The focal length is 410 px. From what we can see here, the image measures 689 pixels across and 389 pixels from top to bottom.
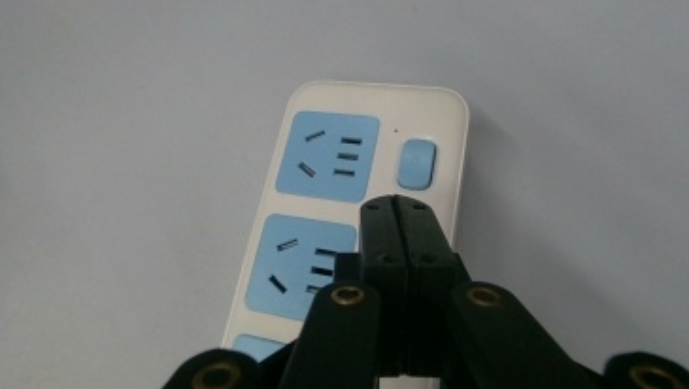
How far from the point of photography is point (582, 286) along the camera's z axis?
0.475ft

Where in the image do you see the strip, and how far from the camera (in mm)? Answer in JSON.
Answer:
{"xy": [367, 150], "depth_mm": 149}

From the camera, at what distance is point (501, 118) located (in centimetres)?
17.2

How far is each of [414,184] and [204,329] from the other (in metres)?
0.107

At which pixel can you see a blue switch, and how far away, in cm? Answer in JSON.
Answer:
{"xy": [414, 163], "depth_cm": 14.3}

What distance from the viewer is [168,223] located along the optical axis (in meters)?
0.193

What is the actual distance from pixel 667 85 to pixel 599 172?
0.046 m

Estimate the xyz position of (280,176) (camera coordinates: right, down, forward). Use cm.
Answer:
(-2.4, -0.7, 15.3)

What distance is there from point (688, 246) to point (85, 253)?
0.252m

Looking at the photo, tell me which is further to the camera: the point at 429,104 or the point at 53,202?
the point at 53,202

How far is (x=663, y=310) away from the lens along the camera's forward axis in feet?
0.446

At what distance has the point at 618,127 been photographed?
0.160 m

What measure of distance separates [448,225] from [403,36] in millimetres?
106

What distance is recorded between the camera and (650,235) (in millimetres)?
145

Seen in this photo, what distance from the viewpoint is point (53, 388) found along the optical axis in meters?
0.180

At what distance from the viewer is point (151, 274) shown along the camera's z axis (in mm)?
187

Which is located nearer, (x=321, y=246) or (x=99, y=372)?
(x=321, y=246)

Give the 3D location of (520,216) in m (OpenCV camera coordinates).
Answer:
(0.068, 0.008, 0.158)

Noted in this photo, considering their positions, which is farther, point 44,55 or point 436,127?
point 44,55
